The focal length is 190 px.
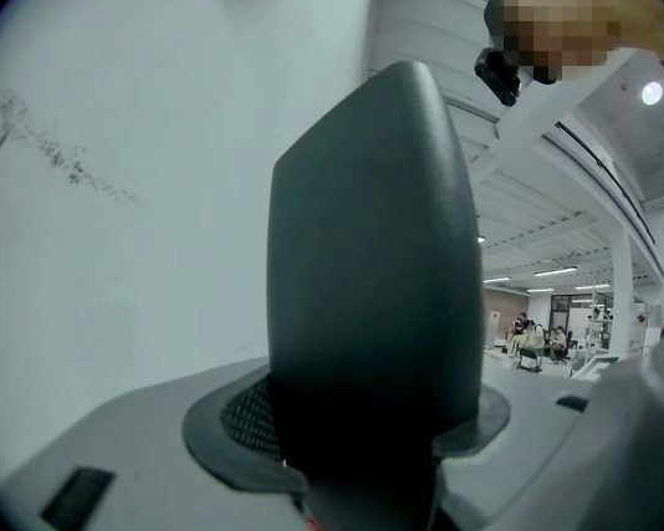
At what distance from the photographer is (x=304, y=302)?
0.089 m

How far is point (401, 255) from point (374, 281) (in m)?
0.013

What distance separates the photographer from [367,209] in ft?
0.224

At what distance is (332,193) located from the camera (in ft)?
0.259

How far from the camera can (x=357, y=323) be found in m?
0.070

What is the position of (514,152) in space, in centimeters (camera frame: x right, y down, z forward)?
(163.1, -106.0, 108.6)

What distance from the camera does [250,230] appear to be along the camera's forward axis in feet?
0.773

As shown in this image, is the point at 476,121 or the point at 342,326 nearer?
the point at 342,326

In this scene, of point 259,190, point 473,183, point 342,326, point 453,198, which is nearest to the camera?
point 453,198

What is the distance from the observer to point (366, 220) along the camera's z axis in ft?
0.226

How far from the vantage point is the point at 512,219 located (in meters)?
1.952

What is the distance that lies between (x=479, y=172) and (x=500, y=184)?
0.521 meters

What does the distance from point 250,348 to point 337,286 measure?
27.5cm

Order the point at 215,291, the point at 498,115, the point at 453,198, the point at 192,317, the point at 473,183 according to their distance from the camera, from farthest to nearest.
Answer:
the point at 473,183 → the point at 498,115 → the point at 215,291 → the point at 192,317 → the point at 453,198

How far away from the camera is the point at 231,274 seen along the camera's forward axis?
0.698ft

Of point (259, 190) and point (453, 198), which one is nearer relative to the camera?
point (453, 198)

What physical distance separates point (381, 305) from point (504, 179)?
2.437m

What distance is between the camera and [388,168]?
63 mm

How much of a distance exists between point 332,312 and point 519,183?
255.8 centimetres

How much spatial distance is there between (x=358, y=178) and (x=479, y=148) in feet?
6.663

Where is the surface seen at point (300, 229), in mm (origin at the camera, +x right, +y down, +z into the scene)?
(-16, -18, 91)

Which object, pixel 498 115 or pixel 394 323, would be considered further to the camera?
pixel 498 115

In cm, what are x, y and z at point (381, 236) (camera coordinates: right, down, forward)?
(1.7, -1.0, 6.5)
